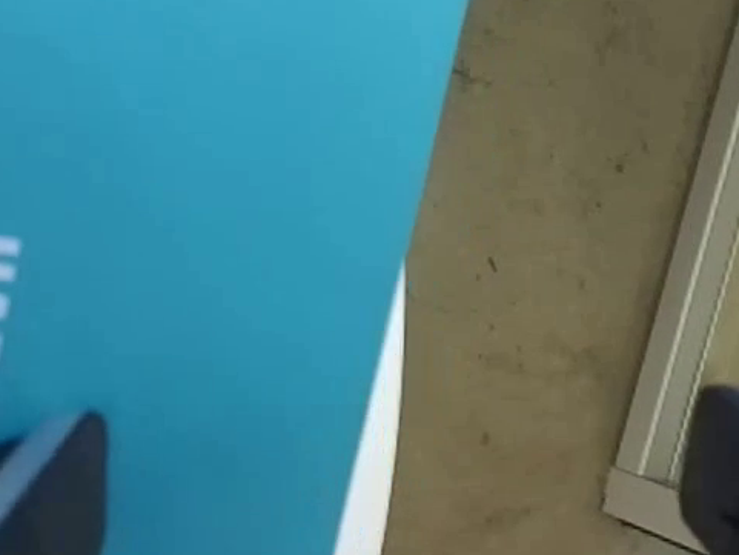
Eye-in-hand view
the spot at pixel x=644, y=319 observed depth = 1.7 m
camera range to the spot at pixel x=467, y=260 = 1.5 m
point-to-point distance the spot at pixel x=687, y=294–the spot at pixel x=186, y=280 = 1.6 m
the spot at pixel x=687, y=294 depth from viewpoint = 1.7 m
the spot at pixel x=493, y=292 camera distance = 1.5 m
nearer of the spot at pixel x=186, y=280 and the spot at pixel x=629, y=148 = the spot at pixel x=186, y=280
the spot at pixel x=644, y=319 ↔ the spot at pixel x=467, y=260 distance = 0.4 m
